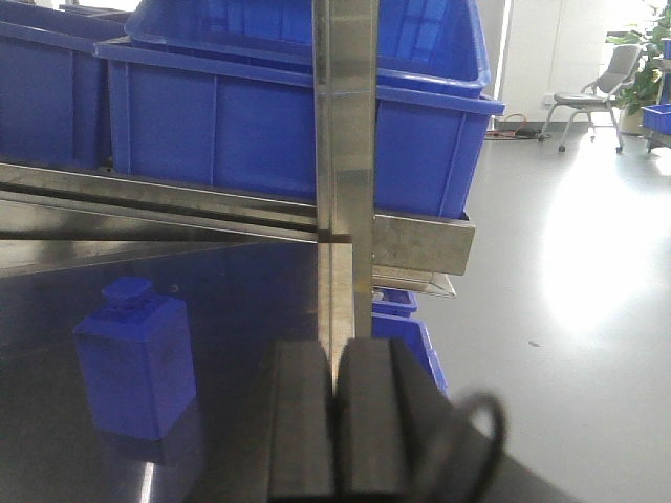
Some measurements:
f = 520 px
Between the spot at <361, 355> and the spot at <72, 233>, the nearer to the camera turns out to be the spot at <361, 355>.
A string stretched from the spot at <336, 420> to the spot at <447, 420> would measure 19 mm.
Straight-line distance, the spot at <627, 225> to the spot at <665, 368>: 1223 mm.
Between the spot at <361, 355> and the spot at <614, 362>, the distance is 1711 mm.
Along the camera's viewing axis, the spot at <336, 420> is 91 mm out.
